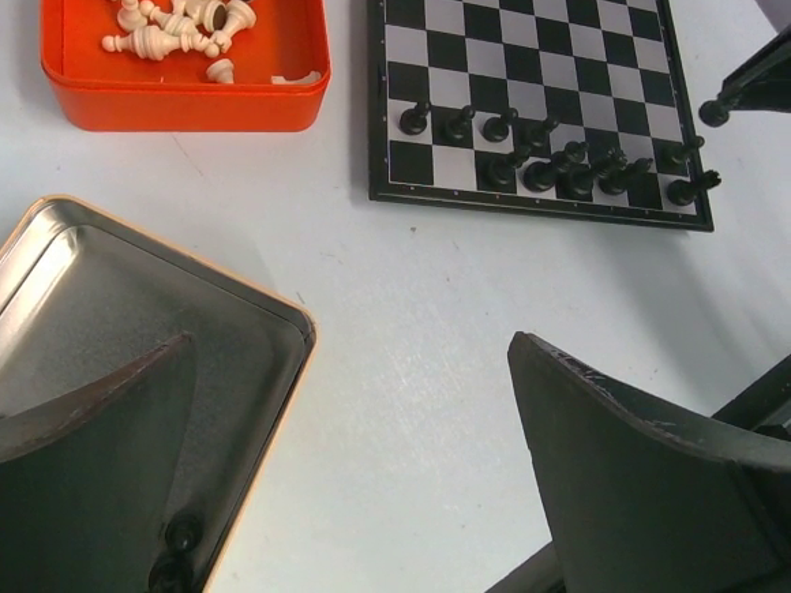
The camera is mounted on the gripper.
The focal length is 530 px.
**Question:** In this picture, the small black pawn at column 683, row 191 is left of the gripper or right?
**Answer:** right

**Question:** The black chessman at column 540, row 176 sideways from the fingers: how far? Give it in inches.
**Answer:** right 5.7

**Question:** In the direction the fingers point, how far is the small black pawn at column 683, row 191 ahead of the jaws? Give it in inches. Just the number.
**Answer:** 10.3

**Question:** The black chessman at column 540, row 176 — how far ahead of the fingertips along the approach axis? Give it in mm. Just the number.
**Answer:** 240

